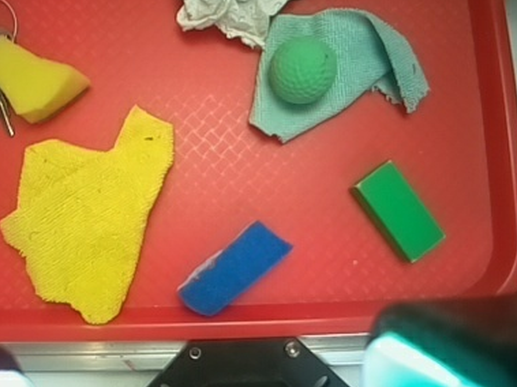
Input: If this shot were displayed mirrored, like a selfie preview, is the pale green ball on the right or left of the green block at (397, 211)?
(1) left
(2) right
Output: 2
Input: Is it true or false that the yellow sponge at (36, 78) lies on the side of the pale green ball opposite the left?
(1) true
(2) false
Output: 2
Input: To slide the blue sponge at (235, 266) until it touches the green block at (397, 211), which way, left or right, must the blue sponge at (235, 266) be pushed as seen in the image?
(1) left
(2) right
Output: 2
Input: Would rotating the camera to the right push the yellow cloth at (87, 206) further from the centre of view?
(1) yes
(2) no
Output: 1
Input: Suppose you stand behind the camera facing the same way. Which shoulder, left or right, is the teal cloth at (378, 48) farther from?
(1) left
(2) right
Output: 1
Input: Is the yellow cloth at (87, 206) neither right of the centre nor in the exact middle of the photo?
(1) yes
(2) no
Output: 1
